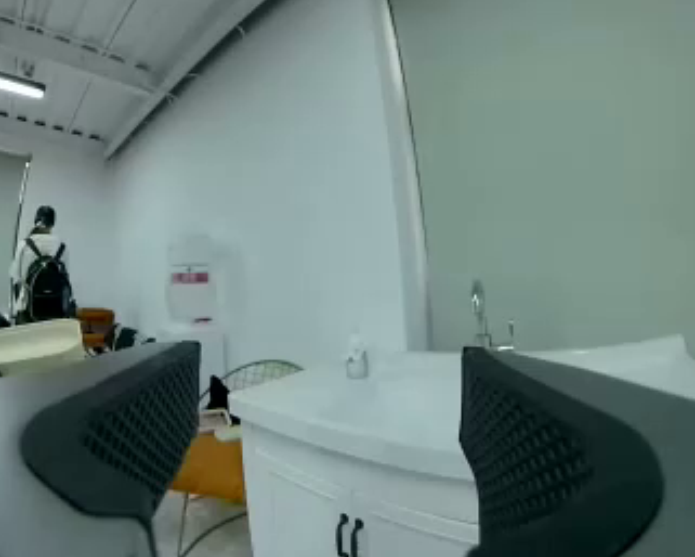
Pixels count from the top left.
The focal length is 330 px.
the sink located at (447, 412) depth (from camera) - 70 centimeters
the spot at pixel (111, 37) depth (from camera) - 163 centimeters
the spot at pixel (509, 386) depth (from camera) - 7 centimeters
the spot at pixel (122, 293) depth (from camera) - 292 centimeters
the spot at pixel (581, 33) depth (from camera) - 76 centimeters
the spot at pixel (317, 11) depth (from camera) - 125 centimeters
